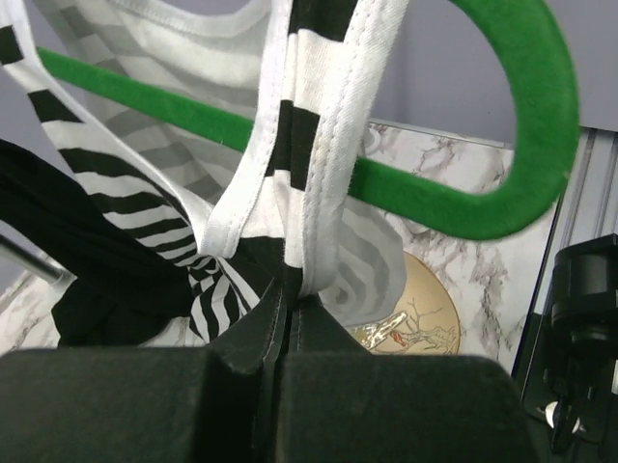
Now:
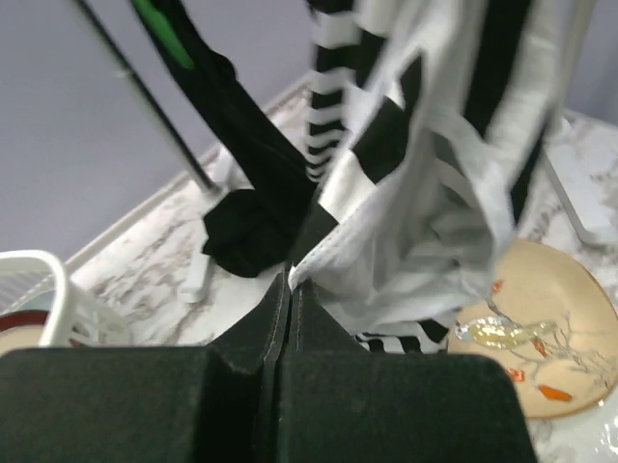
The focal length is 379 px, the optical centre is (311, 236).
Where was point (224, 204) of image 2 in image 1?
[72, 291]
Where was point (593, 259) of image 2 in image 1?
[423, 245]
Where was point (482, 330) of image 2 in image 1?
hidden
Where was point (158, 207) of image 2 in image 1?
[7, 311]
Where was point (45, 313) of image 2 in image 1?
out of view
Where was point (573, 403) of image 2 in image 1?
hidden
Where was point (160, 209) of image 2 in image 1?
[9, 313]
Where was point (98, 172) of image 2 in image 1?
out of view
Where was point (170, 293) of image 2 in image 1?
hidden
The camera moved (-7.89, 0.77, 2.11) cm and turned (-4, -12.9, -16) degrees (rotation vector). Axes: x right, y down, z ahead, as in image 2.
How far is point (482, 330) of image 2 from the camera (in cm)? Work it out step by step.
In image 1: hidden, so can't triangulate
Depth by eye ≈ 42.2 cm
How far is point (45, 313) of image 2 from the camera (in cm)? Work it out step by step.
In image 1: out of view, so can't triangulate
Depth by eye ≈ 49.5 cm
